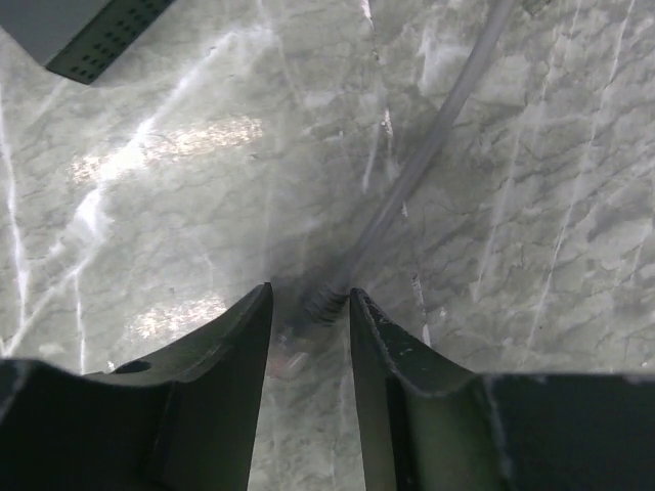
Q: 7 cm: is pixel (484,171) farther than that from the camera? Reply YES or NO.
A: YES
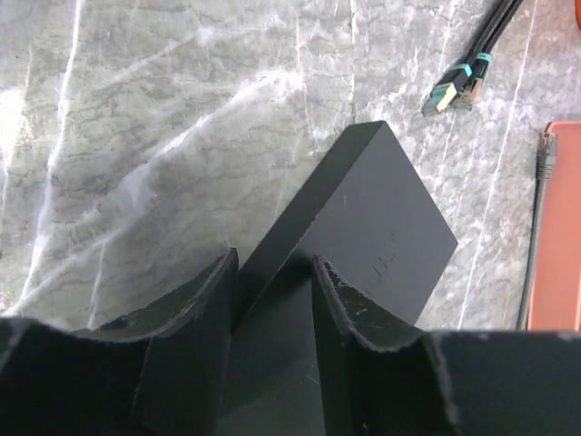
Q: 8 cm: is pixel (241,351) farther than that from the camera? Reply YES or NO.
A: YES
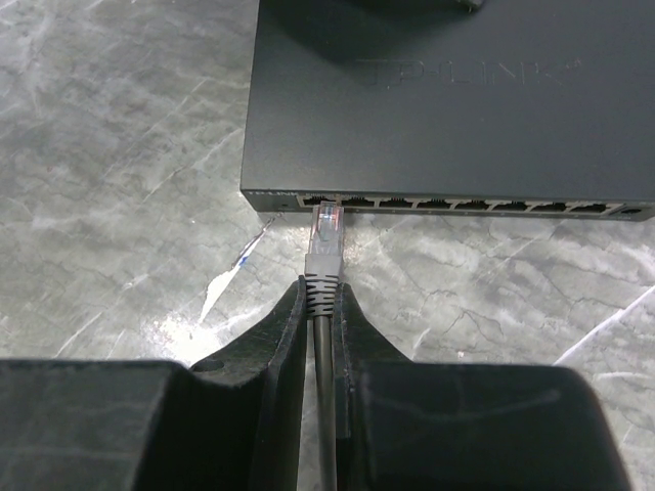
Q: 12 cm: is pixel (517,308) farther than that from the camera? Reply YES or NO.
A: YES
